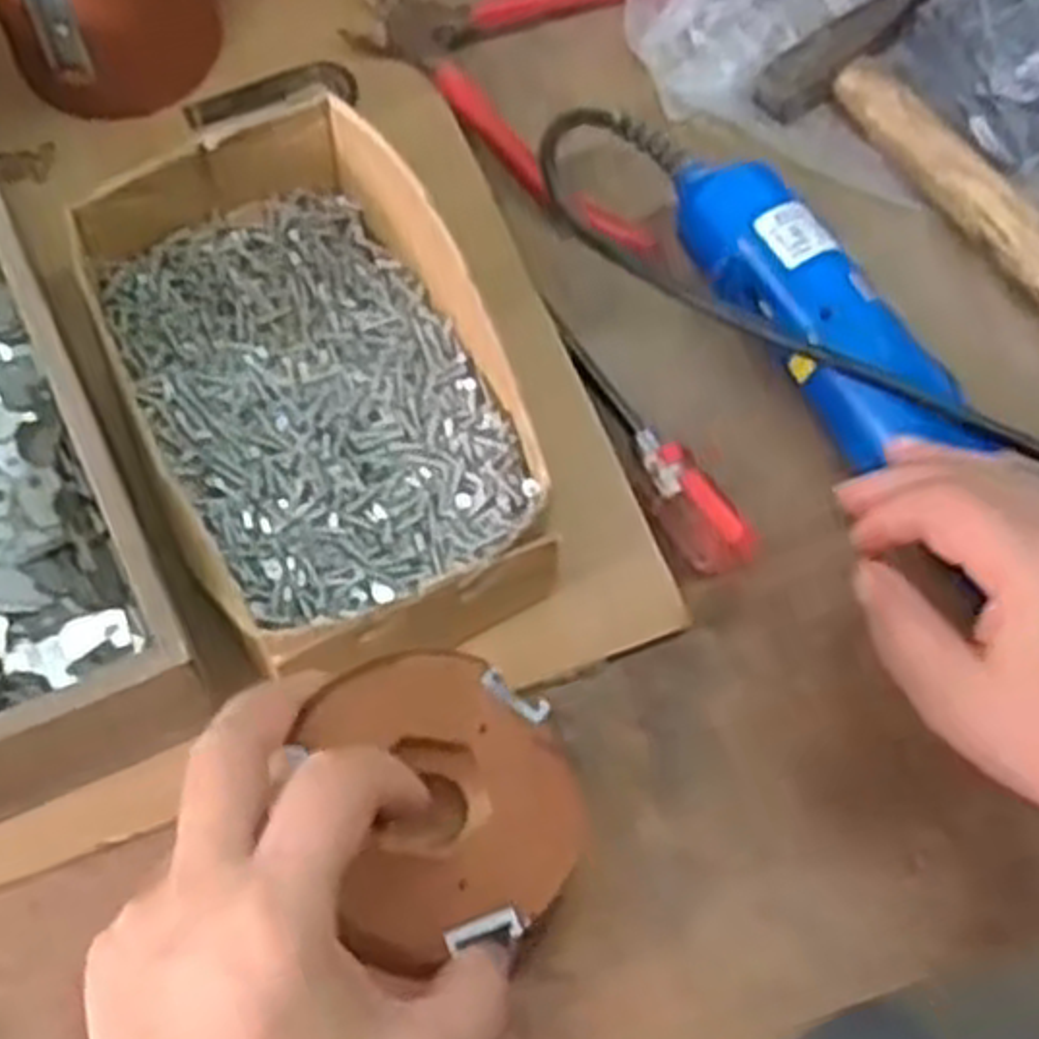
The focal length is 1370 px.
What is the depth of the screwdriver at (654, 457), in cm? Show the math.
Opposite edges: (558, 325), (750, 561)
True size across the line of sight ≈ 10.3 cm
Apparent size = √((750 - 558)² + (561 - 325)²) = 304 px
Distance = focal length · true size / apparent size = 1370 · 10.3 / 304 = 46.4 cm
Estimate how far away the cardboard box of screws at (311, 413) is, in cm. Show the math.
Opposite edges: (235, 119), (457, 646)
True size across the line of sight ≈ 18.6 cm
Apparent size = √((457 - 235)² + (646 - 119)²) = 572 px
Distance = focal length · true size / apparent size = 1370 · 18.6 / 572 = 44.5 cm
